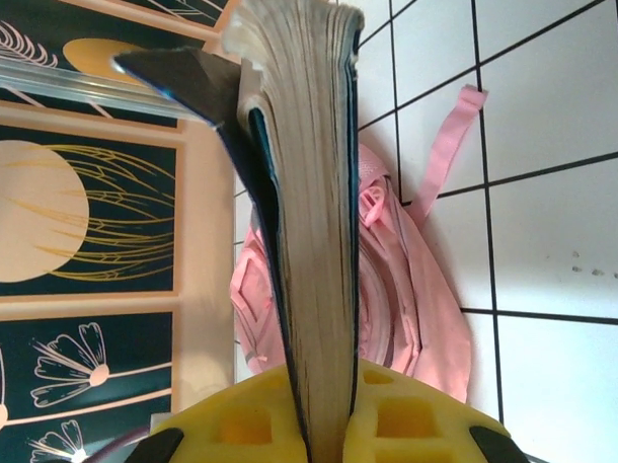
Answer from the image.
depth of the spot at <167, 231>
Use meters. Just the number. 0.843
What depth does the camera see the spot at <558, 292> at, in meters? Just the number. 0.264
Measure the spot at <420, 359> to the spot at <558, 292>, straight line. Use meters. Just the number. 0.120
Now find how far the spot at <575, 449> is from the spot at <42, 437>. Use meters. Just the number. 0.830
How far off is the spot at <452, 12> from whoever took this picture, in meters? Just the number. 0.352
